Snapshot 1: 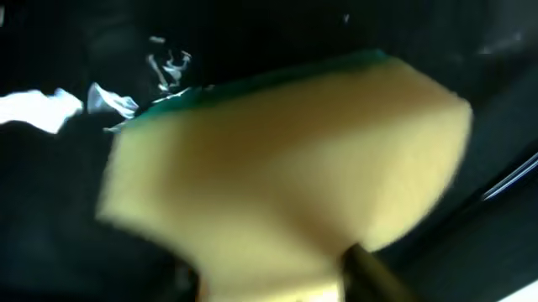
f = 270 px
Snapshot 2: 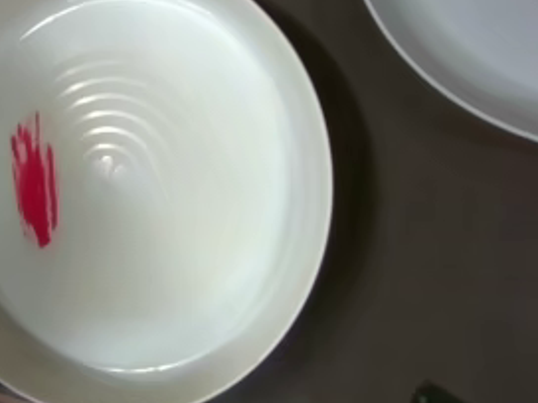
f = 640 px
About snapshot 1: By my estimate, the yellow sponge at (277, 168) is 2.6 in from the camera.
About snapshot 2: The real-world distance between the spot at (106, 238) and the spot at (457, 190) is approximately 5.4 in.
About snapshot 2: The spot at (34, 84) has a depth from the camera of 10.5 in.
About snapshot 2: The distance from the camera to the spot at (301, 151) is 9.7 in.
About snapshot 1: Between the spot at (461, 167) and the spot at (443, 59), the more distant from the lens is the spot at (461, 167).
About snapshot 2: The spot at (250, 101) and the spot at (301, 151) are 1.1 in apart.
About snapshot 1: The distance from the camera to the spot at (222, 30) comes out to 2.6 in.
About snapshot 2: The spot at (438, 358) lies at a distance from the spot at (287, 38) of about 5.1 in.
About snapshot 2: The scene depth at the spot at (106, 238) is 10.4 in.
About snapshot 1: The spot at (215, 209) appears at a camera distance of 2.6 in.
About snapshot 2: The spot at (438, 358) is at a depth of 9.7 in.
